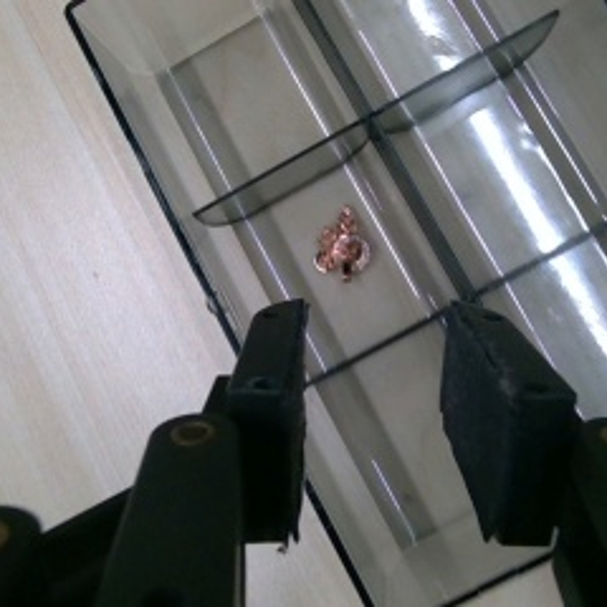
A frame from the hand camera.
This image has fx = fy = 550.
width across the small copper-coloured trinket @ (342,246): 1.8 centimeters
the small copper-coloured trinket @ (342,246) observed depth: 18.0 centimeters
